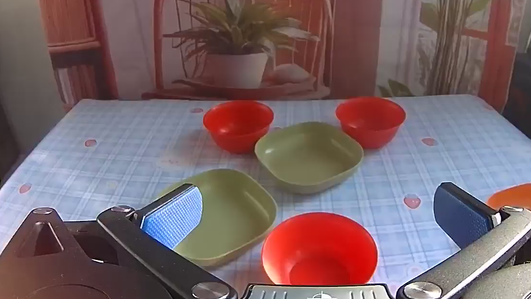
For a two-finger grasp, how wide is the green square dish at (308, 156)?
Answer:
14.6 cm.
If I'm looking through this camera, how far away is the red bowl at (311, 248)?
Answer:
39.1 cm.
